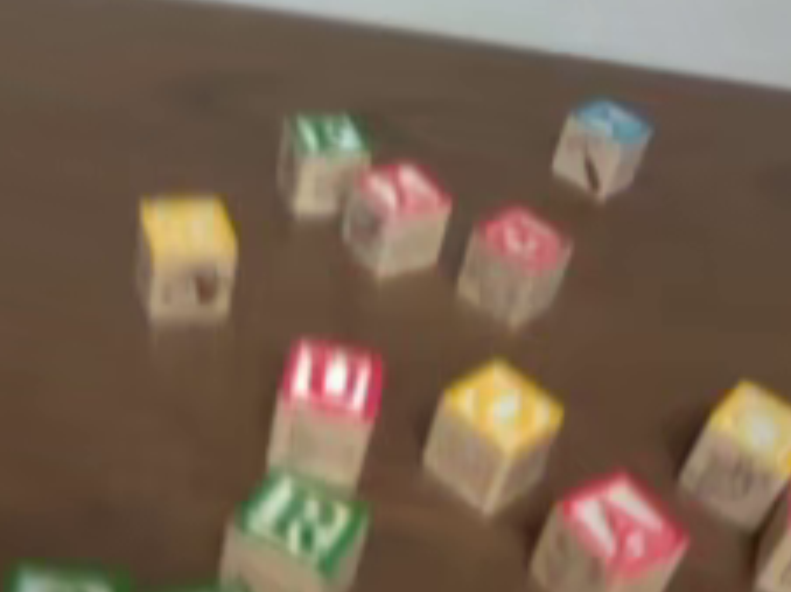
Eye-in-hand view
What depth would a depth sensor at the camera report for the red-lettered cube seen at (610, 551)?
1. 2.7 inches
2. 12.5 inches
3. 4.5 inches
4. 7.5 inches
2.
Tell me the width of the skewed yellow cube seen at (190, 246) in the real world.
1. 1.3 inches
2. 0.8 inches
1.
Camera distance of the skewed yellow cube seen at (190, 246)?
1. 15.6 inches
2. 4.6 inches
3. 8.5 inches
1.
